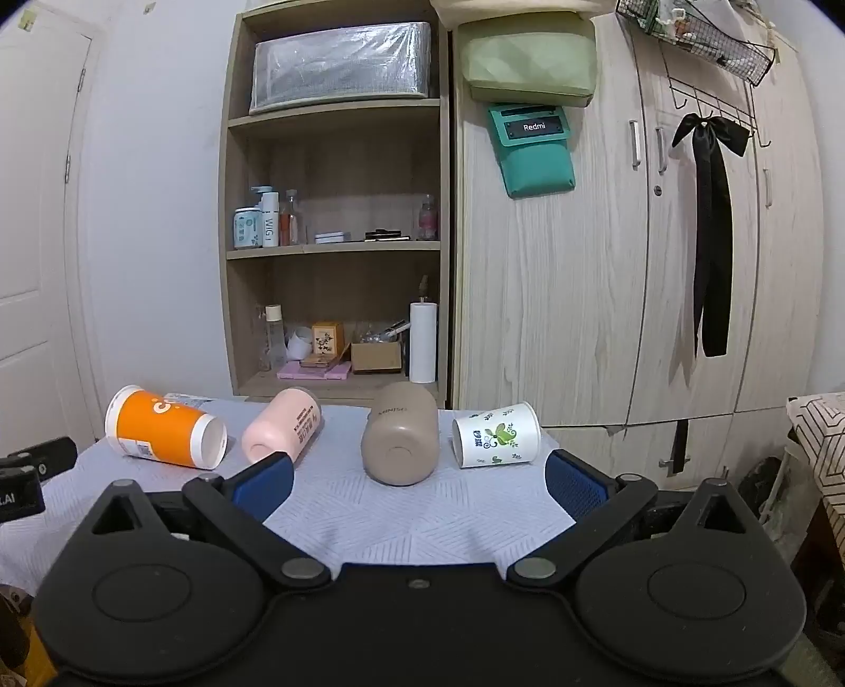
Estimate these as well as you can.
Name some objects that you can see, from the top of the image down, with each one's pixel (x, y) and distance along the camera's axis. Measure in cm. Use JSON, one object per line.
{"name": "green fabric bag", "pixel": [550, 58], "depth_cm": 47.5}
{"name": "silver plastic-wrapped box", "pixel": [385, 60], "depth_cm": 60.9}
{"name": "teal pouch", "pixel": [529, 143], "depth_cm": 58.4}
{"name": "black ribbon bow", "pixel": [713, 275], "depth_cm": 56.8}
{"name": "white paper roll", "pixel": [423, 315], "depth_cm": 84.6}
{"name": "small cardboard box", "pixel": [328, 337], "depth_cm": 98.5}
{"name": "white paper cup", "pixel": [300, 344], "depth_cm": 98.5}
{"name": "small cardboard box", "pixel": [375, 356], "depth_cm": 92.0}
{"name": "orange paper cup", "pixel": [139, 423], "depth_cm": 34.3}
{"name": "pink cup", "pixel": [287, 425], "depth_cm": 37.8}
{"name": "white paper cup", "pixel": [512, 434], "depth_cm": 38.2}
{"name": "brown cup", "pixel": [400, 446], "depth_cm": 34.9}

